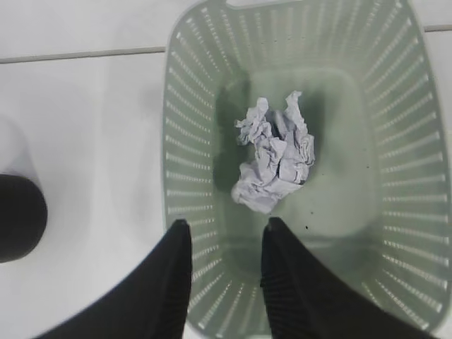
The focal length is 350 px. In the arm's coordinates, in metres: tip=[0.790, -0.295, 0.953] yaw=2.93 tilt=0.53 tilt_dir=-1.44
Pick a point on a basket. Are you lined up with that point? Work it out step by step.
Basket: pixel (191, 127)
Where the gripper would land: (255, 202)
Error right in the picture ≈ -0.045 m
Error up in the picture ≈ 0.056 m
Picture right, in the arm's axes = (cos(yaw), sin(yaw)) = (cos(2.93), sin(2.93)) = (-0.978, 0.210)
Picture up, in the arm's axes = (-sin(yaw), cos(yaw)) = (-0.210, -0.978)
Move = error right * picture right + error up * picture up = -0.045 * (-0.978, 0.210) + 0.056 * (-0.210, -0.978) = (0.032, -0.064) m
Target = tip + move = (0.790, -0.295) + (0.032, -0.064) = (0.822, -0.359) m
Length of the move = sqrt(0.032^2 + (-0.064)^2) = 0.072 m
Lined up (within 0.02 m)? 0.072 >= 0.02, so no
